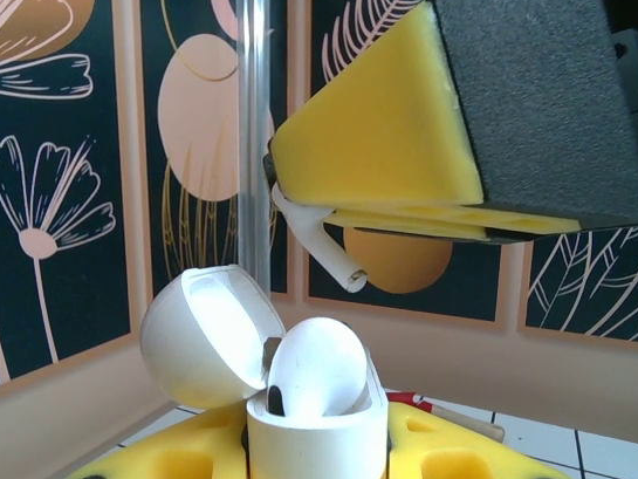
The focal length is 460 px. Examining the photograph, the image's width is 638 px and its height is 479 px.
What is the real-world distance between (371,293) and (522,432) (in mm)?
296

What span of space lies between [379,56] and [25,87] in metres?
0.496

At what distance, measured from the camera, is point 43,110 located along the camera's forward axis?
1.558 ft

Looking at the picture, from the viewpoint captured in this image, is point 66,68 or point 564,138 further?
point 66,68

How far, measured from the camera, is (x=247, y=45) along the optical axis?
2.531 feet

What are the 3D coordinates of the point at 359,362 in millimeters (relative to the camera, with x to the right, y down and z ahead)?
(7, 20, 76)

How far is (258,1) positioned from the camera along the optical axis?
759mm

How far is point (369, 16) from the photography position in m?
0.709

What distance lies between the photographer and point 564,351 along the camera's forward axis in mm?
648

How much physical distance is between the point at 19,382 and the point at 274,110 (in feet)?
1.791

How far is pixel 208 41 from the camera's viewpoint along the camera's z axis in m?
0.705

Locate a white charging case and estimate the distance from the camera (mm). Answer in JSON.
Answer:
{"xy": [316, 477], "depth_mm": 63}

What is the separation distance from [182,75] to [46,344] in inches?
15.63

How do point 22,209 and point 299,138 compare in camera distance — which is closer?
point 299,138

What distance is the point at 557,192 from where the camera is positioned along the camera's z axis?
80 mm

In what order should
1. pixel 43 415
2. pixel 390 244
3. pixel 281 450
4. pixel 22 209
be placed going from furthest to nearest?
1. pixel 390 244
2. pixel 43 415
3. pixel 22 209
4. pixel 281 450

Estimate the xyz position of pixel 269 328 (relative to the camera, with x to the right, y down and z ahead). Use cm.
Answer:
(-1.0, 1.8, 9.2)

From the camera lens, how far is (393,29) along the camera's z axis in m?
0.079
